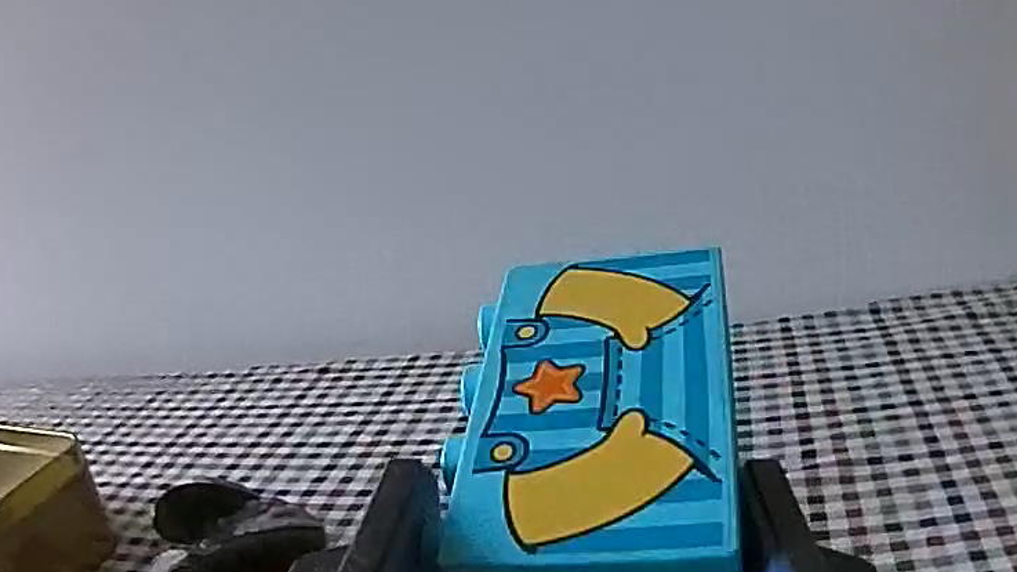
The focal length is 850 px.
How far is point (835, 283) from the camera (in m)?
0.49
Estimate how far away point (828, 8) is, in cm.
44.5
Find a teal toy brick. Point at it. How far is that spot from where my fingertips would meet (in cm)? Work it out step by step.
Where the fingertips would meet: pixel (585, 491), depth ≈ 12.9 cm
Teal toy brick: pixel (585, 554), depth ≈ 9.6 cm
Forward = object depth - fingertip depth = 9.6 - 12.9 = -3.3 cm
Right of the fingertips ≈ 0.0 cm
Down from the fingertips ≈ -0.2 cm
Total distance = sqrt(forward^2 + right^2 + down^2) = sqrt((-3.3)^2 + 0.0^2 + (-0.2)^2) = 3.3 cm
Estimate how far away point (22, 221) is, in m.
0.52
